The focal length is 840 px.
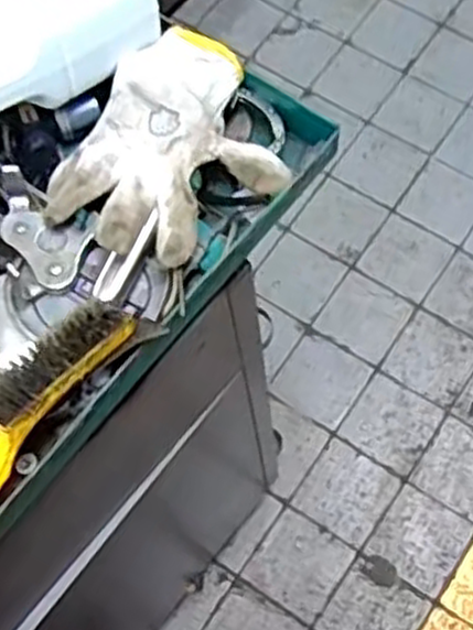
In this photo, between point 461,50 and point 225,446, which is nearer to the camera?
point 225,446

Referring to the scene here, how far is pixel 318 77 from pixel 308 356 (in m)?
0.655

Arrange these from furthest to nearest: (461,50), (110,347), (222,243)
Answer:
(461,50) → (222,243) → (110,347)

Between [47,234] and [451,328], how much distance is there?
1.103 metres

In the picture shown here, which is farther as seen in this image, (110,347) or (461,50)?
(461,50)

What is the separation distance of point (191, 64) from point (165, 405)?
281 millimetres

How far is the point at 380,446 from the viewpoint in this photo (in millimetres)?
1522

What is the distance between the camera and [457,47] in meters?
1.861

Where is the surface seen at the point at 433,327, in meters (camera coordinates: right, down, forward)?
(0.384, 0.027, 1.606)

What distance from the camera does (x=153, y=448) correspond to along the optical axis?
76.5 centimetres

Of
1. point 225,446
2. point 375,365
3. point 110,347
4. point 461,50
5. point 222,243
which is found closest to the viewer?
point 110,347

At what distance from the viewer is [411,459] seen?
1510 millimetres

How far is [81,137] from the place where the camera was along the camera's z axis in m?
0.693

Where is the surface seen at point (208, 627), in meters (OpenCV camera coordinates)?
(-0.047, 0.543, 1.416)

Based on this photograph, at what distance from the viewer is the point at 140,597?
1189 millimetres

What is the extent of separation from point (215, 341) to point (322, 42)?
1.353 meters

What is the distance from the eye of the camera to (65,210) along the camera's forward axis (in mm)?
646

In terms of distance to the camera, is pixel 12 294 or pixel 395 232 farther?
pixel 395 232

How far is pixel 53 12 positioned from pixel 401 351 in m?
1.121

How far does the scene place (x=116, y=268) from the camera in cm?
64.0

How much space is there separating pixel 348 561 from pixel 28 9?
111.4 cm

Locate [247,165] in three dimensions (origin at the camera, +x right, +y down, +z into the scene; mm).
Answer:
(10, -117, 673)

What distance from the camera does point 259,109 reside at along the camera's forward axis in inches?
27.81
